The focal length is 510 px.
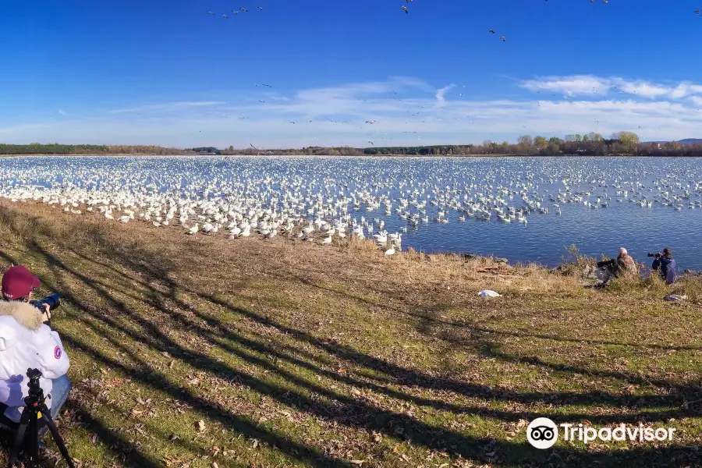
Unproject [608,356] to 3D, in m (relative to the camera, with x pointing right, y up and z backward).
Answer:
(4.68, -2.22, -9.37)

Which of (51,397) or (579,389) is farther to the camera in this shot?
(579,389)

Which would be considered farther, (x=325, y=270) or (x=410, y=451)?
(x=325, y=270)

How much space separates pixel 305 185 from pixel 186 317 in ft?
166

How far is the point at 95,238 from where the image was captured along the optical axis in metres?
19.5

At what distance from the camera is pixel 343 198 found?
47000 mm

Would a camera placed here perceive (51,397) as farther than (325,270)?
No

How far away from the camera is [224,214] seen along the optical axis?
115 feet

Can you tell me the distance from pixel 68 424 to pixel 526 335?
27.6 ft

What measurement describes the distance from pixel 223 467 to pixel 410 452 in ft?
7.31

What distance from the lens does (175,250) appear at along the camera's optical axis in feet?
62.2

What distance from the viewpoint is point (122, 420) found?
662 cm

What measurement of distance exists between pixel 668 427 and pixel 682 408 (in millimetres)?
756

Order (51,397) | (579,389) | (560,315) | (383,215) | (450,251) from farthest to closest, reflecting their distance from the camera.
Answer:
(383,215) → (450,251) → (560,315) → (579,389) → (51,397)

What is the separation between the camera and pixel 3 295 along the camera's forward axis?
5.12m

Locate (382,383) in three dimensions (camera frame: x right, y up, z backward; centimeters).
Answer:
(50, -238, -818)

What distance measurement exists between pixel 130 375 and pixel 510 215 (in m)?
32.5

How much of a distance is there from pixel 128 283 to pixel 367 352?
288 inches

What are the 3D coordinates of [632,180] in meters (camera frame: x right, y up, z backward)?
(36.83, 6.98, -67.12)

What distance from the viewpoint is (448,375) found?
8.55m

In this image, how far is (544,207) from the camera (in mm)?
42406

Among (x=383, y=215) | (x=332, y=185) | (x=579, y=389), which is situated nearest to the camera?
(x=579, y=389)

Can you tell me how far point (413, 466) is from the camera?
19.8 ft
